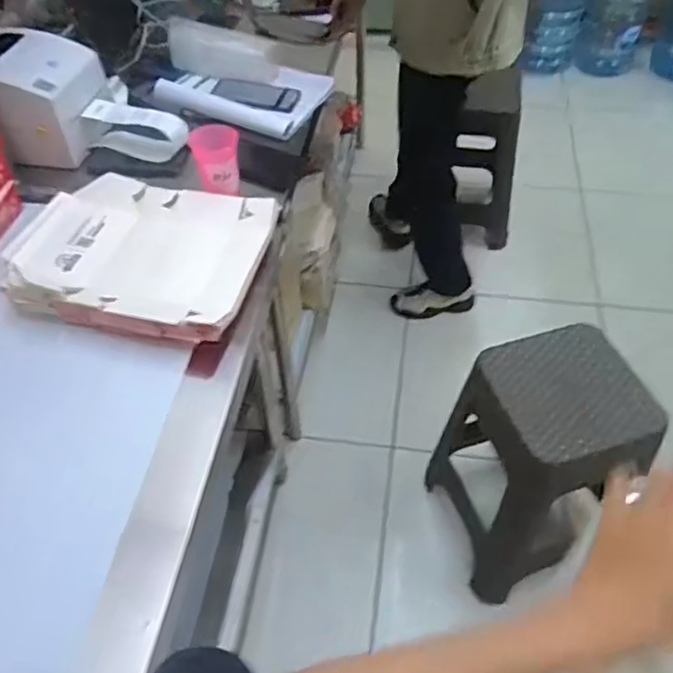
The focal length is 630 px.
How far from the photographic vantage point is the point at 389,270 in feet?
6.900

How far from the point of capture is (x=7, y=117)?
3.456 ft

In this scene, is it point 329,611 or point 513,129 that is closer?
point 329,611

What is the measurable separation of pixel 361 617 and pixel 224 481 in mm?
429

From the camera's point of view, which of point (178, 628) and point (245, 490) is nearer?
point (178, 628)

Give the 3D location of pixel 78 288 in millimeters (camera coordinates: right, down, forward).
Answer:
(-373, -69, 915)

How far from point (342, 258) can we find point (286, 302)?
582 millimetres

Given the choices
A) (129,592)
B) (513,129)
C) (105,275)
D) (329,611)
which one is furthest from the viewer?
(513,129)

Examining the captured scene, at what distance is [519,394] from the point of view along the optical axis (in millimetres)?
1155

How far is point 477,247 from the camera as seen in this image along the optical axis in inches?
85.24

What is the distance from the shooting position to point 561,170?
2.261 metres

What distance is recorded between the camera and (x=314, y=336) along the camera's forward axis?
1905mm

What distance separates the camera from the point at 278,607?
1.388 m

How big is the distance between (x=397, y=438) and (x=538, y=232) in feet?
3.113

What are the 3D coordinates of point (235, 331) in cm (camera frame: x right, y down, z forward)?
(-14.8, -0.7, 92.3)

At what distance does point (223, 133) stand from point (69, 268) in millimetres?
325

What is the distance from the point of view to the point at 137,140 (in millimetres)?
1135

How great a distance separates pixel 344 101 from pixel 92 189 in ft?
4.364

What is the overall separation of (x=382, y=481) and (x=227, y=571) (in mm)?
466

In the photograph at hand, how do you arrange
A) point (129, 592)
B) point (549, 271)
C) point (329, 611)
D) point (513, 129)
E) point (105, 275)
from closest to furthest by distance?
point (129, 592), point (105, 275), point (329, 611), point (513, 129), point (549, 271)

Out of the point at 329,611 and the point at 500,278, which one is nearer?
the point at 329,611

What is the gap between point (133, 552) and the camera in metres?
0.707

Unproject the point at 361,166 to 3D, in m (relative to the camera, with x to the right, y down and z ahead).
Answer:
(0.102, -0.707, 2.624)
